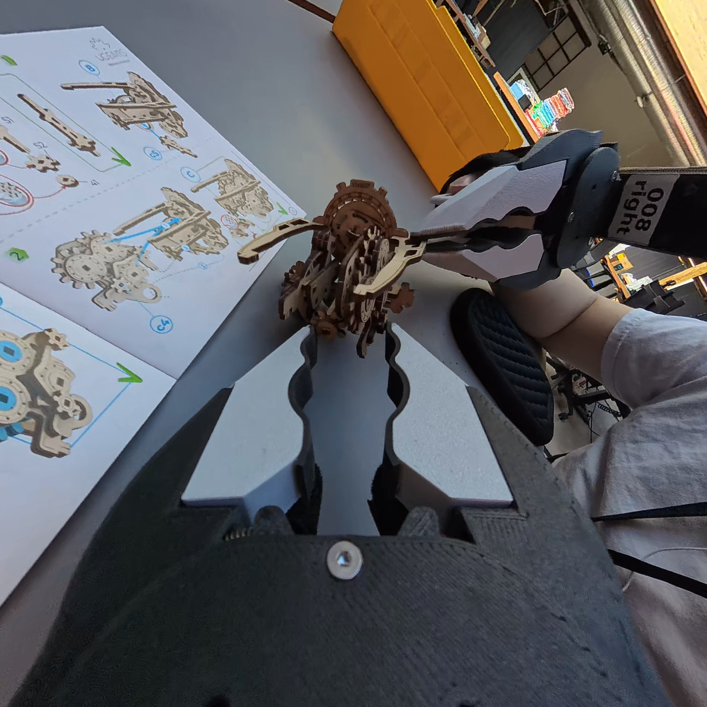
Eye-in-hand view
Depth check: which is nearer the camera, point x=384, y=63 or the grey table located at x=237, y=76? the grey table located at x=237, y=76
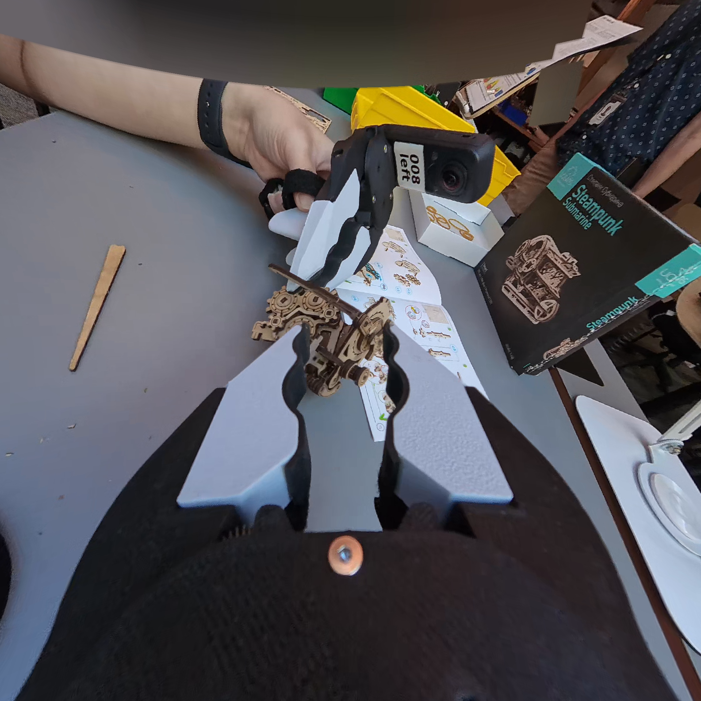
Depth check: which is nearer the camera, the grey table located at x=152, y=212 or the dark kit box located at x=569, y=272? the grey table
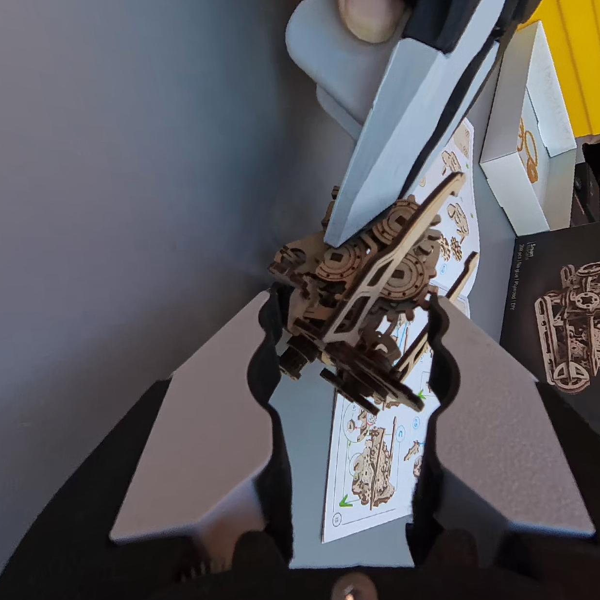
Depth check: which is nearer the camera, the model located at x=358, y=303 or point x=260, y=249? the model located at x=358, y=303
